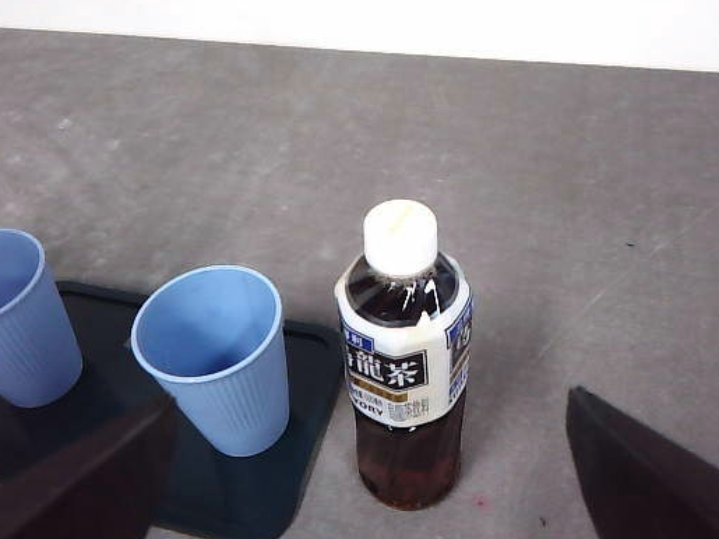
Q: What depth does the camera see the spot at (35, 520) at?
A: about 8.0 cm
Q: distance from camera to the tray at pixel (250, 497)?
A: about 38.7 cm
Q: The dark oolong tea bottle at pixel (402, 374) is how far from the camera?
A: about 27.9 cm
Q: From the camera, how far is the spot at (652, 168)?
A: about 57.5 cm
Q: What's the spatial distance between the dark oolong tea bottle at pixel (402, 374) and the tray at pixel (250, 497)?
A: about 16.6 cm
